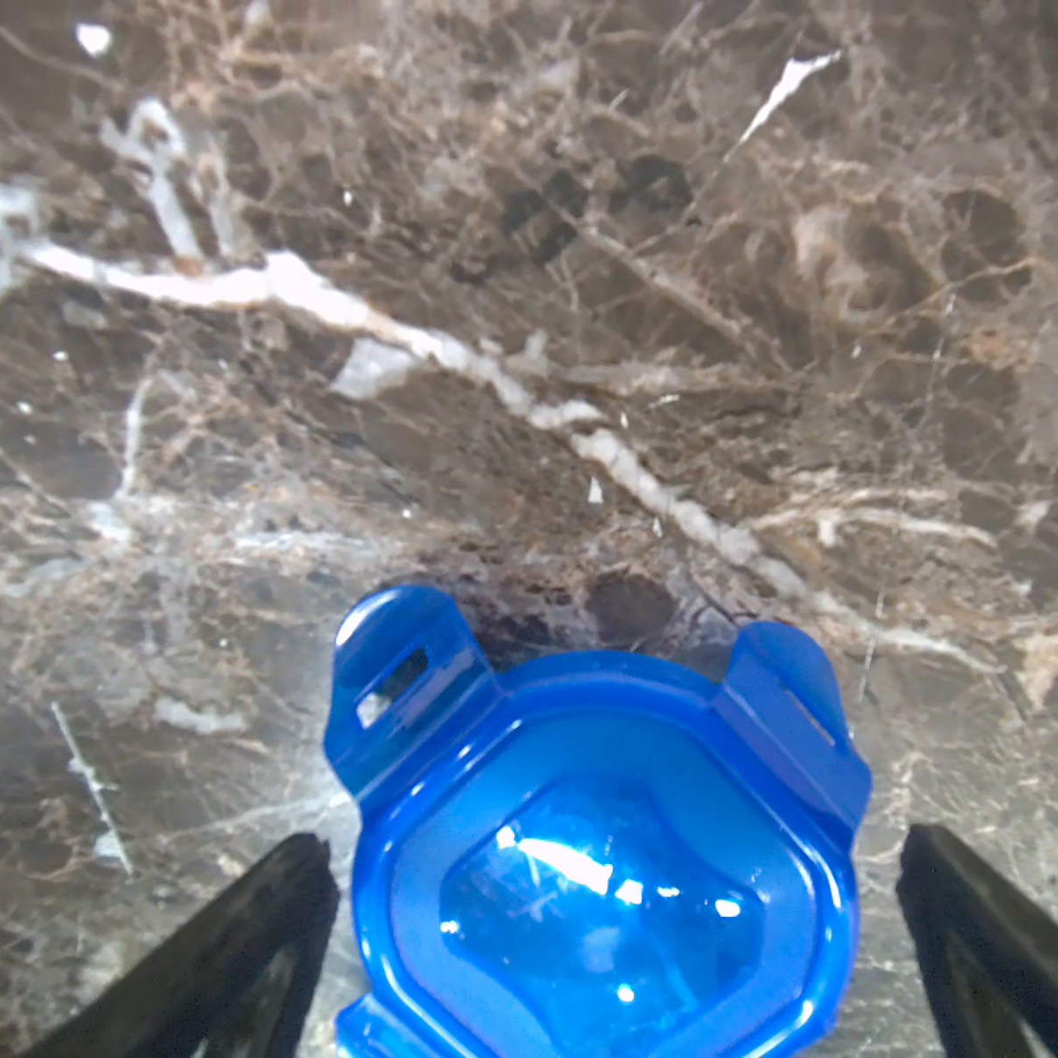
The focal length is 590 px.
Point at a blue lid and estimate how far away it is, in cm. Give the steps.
Position in the image: (609, 897)
Endpoints: (362, 822), (859, 822)
Apparent span = 859 − 362 = 497 px
Real span ≈ 8.1 cm
Depth = focal length × real span ÷ apparent span = 590 × 8.1 ÷ 497 = 9.6 cm
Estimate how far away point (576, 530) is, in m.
0.106
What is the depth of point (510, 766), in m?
0.092
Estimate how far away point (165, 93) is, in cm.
8.7
